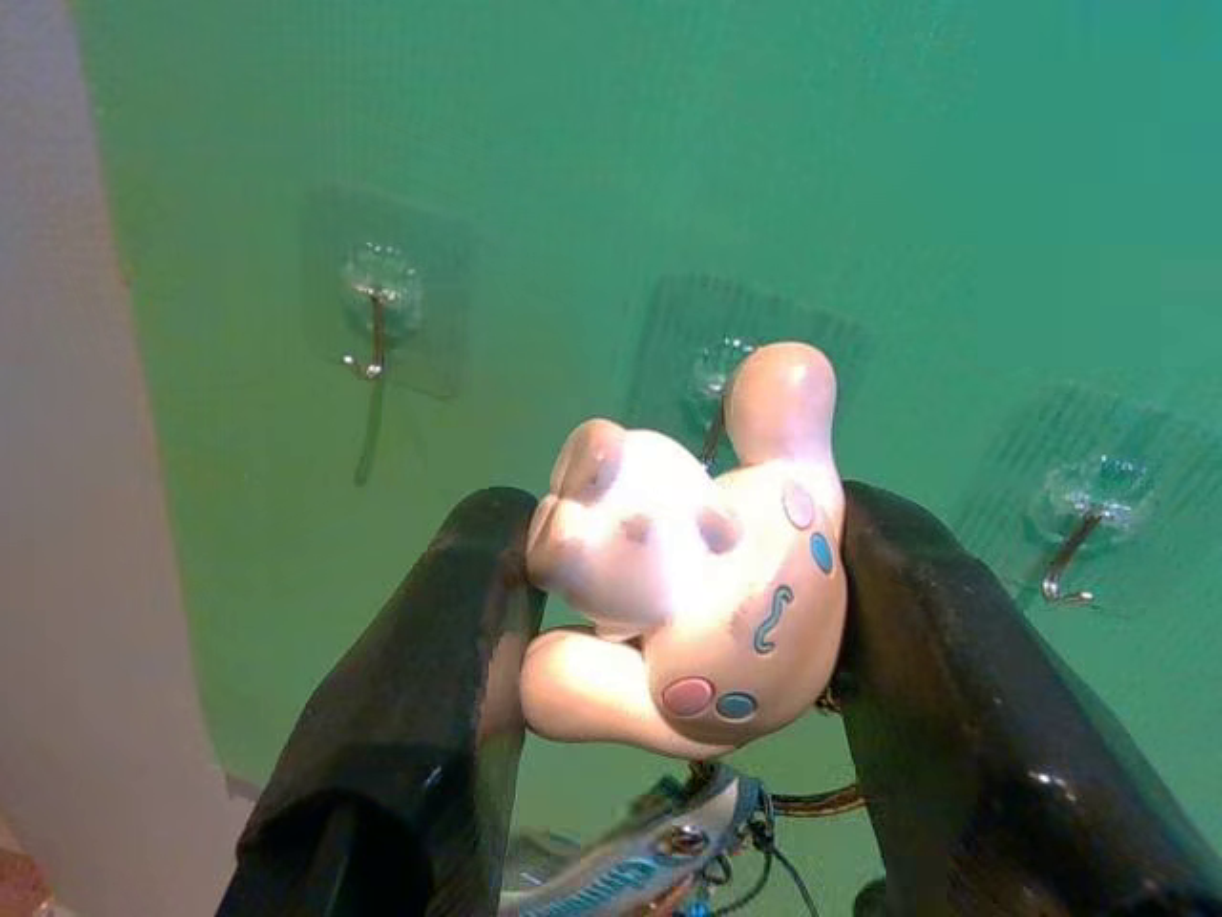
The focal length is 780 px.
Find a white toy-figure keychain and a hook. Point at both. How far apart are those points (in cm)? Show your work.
White toy-figure keychain: pixel (707, 581), depth: about 8.3 cm
Hook: pixel (1051, 587), depth: about 21.0 cm
Offset in the image plane: about 11.0 cm
Depth offset = 21.0 - 8.3 = 12.7 cm
Straight-line distance = sqrt(offset in the image plane^2 + depth offset^2) = sqrt(11.0^2 + 12.7^2) = 16.8 cm
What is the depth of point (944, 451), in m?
0.200
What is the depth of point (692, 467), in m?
0.090
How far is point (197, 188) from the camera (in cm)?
22.8
